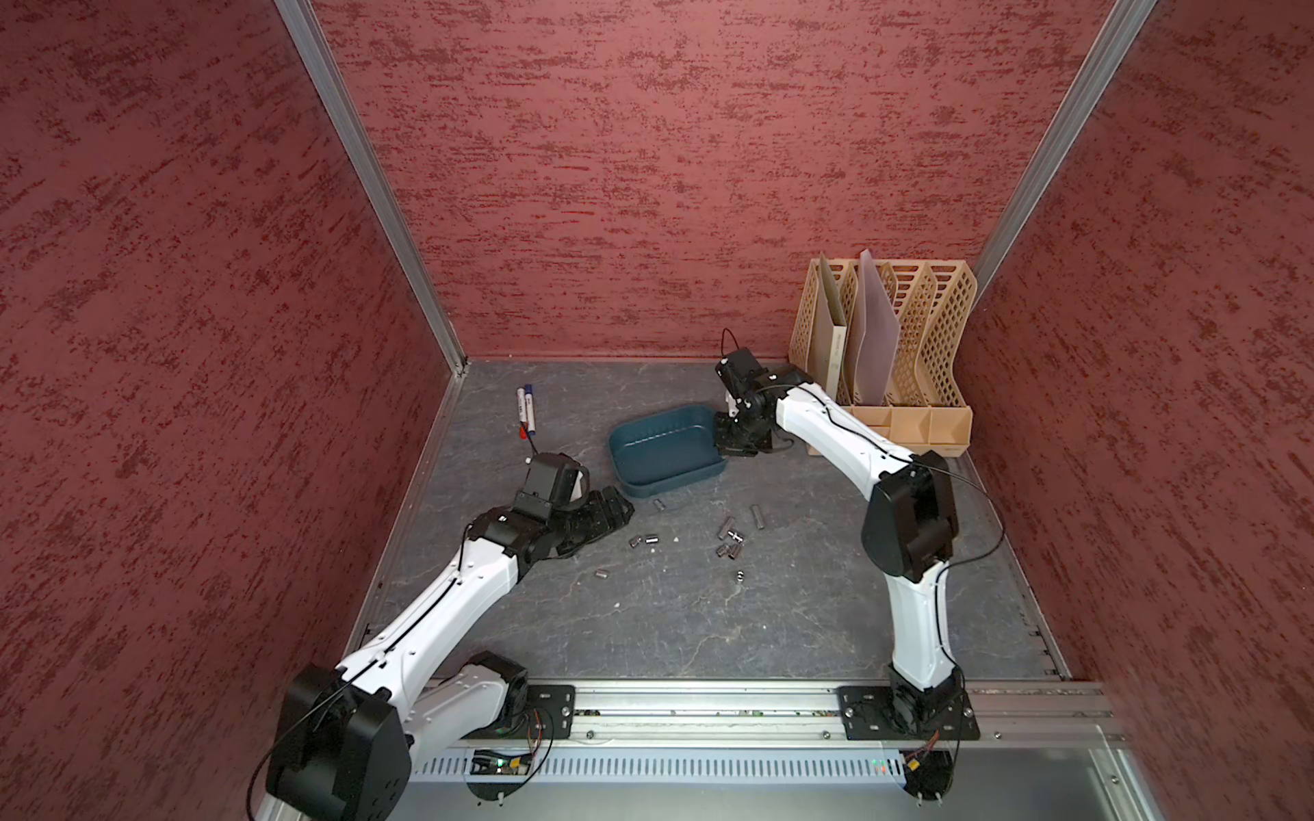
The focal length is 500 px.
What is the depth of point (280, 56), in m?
0.710
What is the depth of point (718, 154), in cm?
87.4
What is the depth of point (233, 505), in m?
0.632
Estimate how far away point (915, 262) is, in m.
1.046
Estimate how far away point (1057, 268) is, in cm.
87.0
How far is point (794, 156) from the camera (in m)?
0.878
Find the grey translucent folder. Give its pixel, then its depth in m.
(874, 349), 1.050 m
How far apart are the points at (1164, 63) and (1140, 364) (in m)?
0.413
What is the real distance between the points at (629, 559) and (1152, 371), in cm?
85.1
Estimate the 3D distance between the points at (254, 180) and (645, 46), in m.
0.578
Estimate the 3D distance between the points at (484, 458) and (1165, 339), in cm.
115.6
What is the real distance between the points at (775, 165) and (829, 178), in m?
0.106
